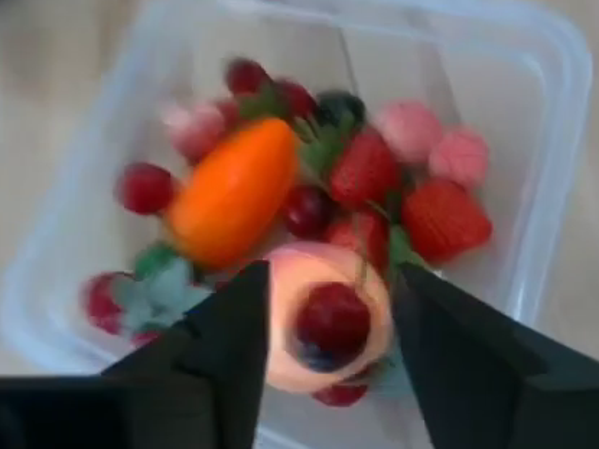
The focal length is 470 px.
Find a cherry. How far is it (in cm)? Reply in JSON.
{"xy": [309, 207], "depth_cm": 21.2}
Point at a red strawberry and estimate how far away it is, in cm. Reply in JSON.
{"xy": [448, 224], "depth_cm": 19.7}
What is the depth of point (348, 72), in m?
0.268
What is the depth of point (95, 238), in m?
0.259
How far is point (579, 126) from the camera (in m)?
0.230
